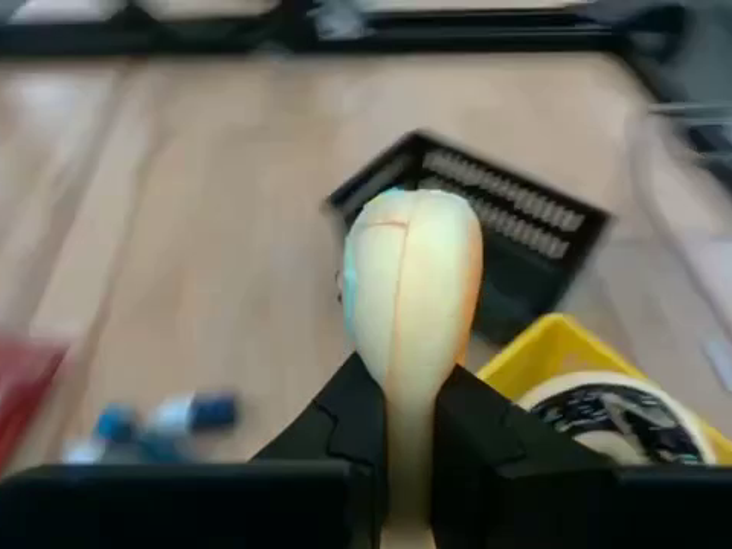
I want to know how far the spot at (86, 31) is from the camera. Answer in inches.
21.0 in
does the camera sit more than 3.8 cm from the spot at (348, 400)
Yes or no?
yes
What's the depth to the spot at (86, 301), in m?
0.322 m
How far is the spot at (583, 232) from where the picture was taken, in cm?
32.9 cm
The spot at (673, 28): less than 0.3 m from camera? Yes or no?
no
